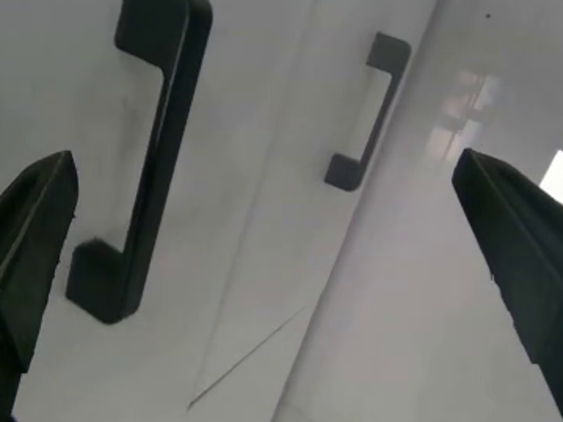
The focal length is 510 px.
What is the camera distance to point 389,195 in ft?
1.84

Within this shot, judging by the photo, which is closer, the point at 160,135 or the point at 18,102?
the point at 18,102

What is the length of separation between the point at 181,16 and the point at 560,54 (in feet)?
1.45

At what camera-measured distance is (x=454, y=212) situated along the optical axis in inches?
20.98

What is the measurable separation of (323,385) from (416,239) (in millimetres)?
217

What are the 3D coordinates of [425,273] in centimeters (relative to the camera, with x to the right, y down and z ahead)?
(14.9, 6.5, 55.6)

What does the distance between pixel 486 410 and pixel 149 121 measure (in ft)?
1.68

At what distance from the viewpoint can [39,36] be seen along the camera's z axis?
0.376ft

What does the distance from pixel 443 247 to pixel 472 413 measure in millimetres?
176

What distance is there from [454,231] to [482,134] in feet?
0.33

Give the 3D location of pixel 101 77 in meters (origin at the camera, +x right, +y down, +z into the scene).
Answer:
(-0.051, -0.037, 0.139)

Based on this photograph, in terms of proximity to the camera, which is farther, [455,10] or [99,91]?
[455,10]

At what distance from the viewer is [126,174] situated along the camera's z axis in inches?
6.60

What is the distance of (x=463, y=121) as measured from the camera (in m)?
0.52

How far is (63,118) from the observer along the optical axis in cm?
13.3

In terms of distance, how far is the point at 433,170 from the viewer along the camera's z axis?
1.759 ft

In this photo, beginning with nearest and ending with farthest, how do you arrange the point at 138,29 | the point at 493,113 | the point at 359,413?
the point at 138,29 → the point at 493,113 → the point at 359,413

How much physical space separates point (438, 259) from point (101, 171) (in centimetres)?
45.1

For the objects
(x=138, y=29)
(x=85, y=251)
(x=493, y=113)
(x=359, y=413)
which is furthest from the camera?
(x=359, y=413)

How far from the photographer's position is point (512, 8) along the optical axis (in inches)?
19.01

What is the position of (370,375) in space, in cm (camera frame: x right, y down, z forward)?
(10.0, 18.8, 60.3)

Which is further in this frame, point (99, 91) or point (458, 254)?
point (458, 254)

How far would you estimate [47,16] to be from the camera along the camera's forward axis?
114mm
